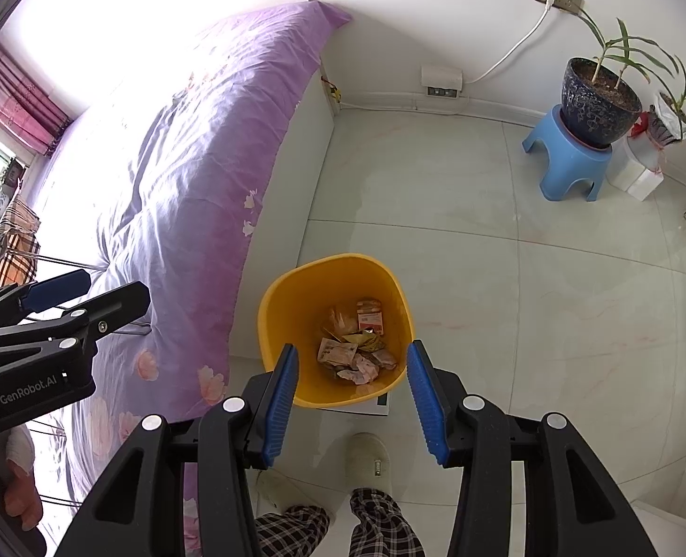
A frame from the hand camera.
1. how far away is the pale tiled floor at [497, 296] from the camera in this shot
71.2 cm
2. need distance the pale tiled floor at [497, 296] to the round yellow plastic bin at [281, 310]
57.8 cm
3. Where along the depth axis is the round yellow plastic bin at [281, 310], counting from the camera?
47.0 cm
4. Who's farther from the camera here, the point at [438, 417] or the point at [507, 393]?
The point at [507, 393]
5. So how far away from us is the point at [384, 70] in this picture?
82.2 cm
